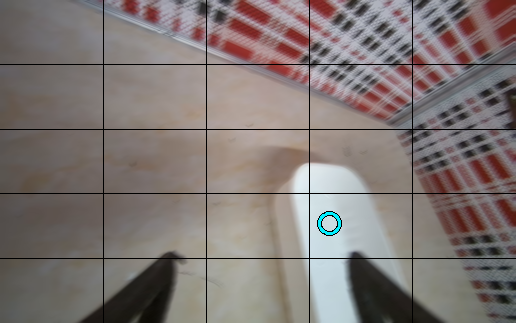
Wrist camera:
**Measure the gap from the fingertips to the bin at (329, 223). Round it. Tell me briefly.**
24 cm from the fingertips.

